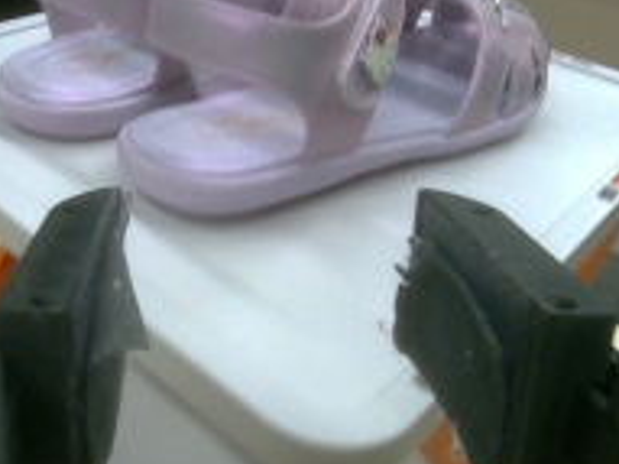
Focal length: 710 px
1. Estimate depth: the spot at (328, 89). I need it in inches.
It's about 7.4 in away.
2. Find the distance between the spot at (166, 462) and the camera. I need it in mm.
Close to 309 mm.
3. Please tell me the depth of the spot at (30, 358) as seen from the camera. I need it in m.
The spot at (30, 358) sits about 0.064 m away.
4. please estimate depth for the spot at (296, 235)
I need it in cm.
Maybe 18.8 cm.
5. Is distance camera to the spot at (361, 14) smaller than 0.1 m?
No
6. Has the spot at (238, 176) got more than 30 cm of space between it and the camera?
No
